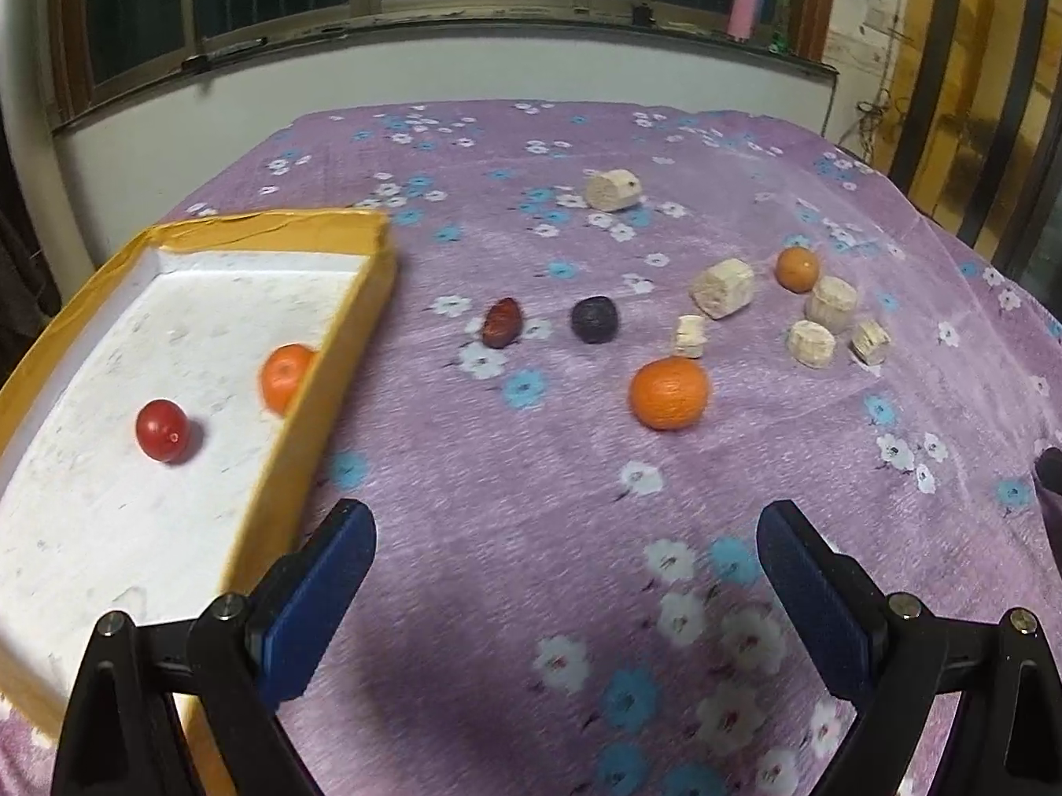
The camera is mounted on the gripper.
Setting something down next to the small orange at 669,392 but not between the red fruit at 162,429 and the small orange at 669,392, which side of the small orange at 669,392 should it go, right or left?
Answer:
right
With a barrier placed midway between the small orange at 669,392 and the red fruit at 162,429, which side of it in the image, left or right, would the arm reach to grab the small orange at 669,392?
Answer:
right
